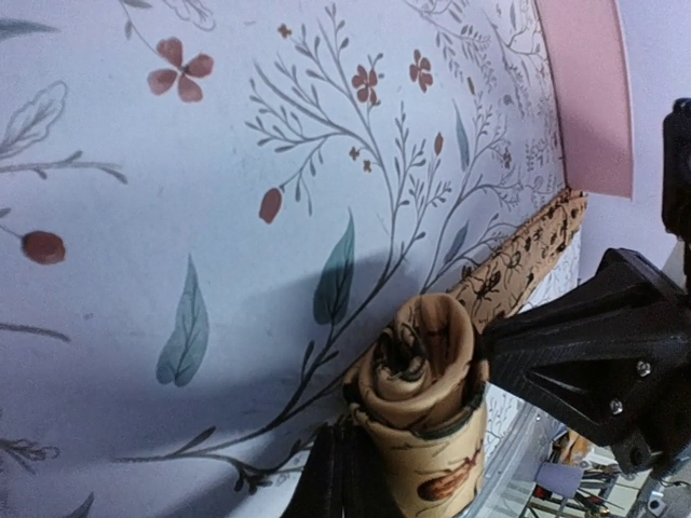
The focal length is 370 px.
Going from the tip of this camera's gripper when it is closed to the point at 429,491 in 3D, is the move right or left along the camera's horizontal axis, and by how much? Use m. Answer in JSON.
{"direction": "right", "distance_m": 0.023}

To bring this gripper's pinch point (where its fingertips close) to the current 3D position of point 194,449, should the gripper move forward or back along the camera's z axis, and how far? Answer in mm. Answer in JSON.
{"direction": "back", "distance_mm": 22}

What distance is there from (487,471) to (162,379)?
0.312 m

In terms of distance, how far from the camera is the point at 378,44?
0.344 feet

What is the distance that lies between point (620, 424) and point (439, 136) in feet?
0.460

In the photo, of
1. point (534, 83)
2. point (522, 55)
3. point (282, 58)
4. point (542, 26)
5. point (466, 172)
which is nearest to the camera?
point (282, 58)

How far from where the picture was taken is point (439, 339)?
4.09 inches

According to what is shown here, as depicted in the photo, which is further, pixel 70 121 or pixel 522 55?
pixel 522 55

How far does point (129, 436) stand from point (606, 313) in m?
0.150

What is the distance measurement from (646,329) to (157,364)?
0.148 metres

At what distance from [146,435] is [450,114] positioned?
152 millimetres

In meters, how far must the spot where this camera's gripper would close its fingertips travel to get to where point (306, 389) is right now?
0.018

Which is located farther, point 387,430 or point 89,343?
point 387,430

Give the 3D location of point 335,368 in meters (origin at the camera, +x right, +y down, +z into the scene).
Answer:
(-0.002, 0.034, 0.105)

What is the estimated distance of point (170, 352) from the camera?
6.7cm

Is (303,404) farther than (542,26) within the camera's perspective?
No

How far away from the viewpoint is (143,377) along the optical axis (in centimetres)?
6.3

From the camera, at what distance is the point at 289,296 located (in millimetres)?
90

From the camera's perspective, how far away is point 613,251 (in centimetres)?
14.2

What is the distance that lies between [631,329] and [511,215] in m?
0.125

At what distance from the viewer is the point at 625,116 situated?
0.907ft

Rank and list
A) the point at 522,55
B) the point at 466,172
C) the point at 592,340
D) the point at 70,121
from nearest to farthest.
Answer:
1. the point at 70,121
2. the point at 592,340
3. the point at 466,172
4. the point at 522,55

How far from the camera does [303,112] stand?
87mm

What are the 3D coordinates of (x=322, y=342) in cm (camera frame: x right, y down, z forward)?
(-0.6, 2.5, 10.0)

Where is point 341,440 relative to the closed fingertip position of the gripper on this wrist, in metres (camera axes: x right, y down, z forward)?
(0.000, -0.005, -0.009)

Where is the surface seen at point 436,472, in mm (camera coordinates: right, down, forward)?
(25, 57, 83)

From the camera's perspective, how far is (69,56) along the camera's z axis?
4.6 cm
